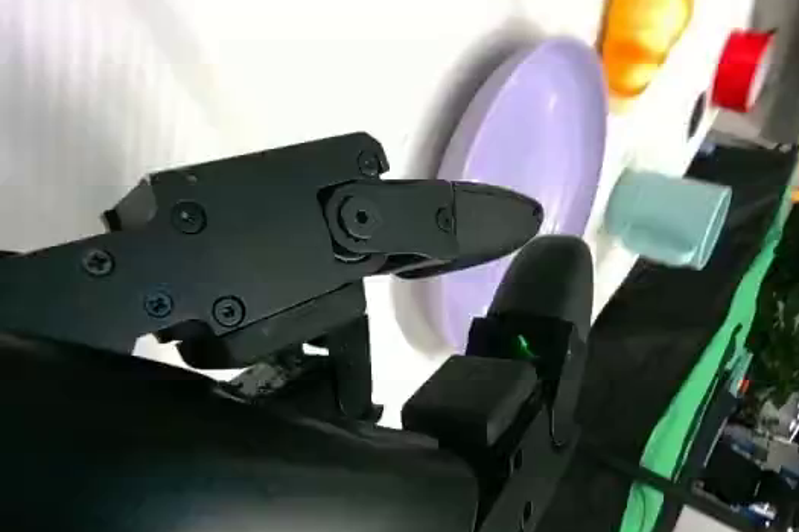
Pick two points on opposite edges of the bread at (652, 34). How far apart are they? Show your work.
True size ≈ 5.8 cm
Opposite edges: (598, 34), (682, 34)
Size in the image = 682 − 598 = 84 px
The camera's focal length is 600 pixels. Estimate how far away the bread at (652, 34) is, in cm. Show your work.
Distance from the camera = focal length × true size ÷ size in the image = 600 × 5.8 ÷ 84 = 41.4 cm
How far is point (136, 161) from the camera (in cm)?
16.6
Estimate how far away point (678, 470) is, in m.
1.219
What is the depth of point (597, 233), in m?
0.563
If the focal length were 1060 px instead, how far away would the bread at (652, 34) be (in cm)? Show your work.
Distance from the camera = focal length × true size ÷ size in the image = 1060 × 5.8 ÷ 84 = 73.2 cm
